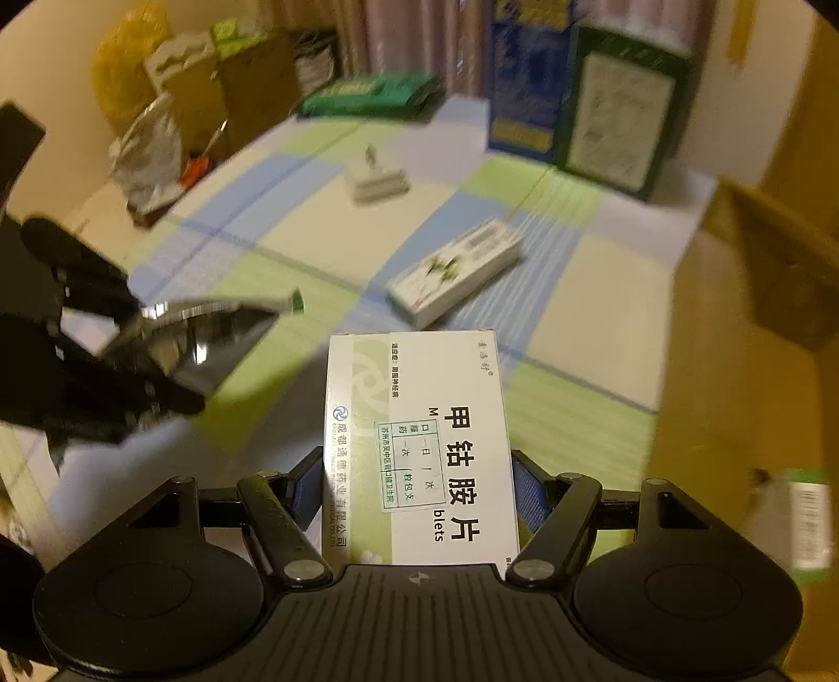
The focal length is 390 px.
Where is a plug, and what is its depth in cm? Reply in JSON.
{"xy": [375, 179], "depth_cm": 37.8}
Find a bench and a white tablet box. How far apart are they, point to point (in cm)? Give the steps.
Bench: at (593, 294), depth ~ 30.7 cm
White tablet box: at (420, 446), depth ~ 12.8 cm
Difference in the image plane ~ 17.1 cm
Depth difference = 30.7 - 12.8 = 17.9 cm
Total distance = sqrt(difference in the image plane**2 + depth difference**2) = sqrt(17.1**2 + 17.9**2) = 24.8 cm
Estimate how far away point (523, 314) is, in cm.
29.9
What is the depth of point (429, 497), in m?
0.12
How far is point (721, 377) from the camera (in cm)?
14.7
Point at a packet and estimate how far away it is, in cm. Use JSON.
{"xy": [367, 95], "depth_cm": 47.7}
